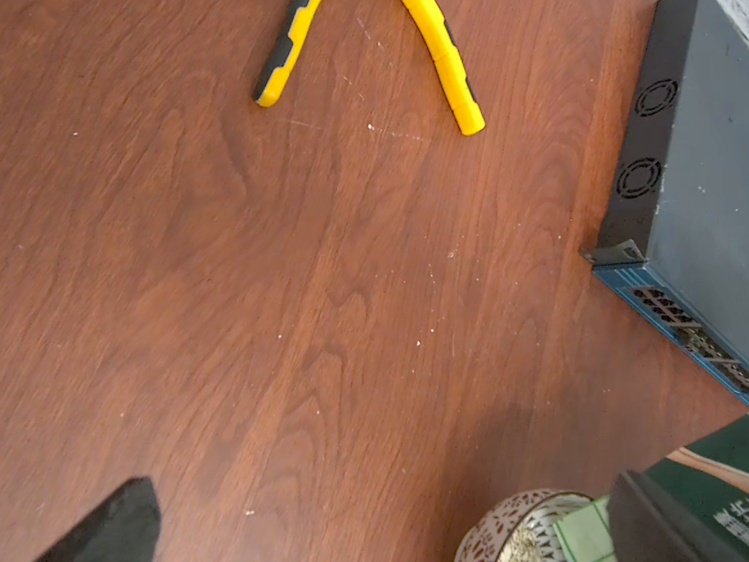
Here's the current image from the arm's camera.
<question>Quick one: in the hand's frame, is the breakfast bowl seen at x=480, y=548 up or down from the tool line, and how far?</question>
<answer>Move 15.3cm down.</answer>
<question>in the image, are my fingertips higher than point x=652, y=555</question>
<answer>Yes.</answer>
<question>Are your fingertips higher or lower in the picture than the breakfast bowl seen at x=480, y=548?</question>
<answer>The fingertips are higher in the picture.</answer>
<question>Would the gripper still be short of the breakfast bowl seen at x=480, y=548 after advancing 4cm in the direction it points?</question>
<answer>yes</answer>
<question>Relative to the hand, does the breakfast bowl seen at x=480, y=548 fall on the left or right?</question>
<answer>Right, judging by the image.</answer>
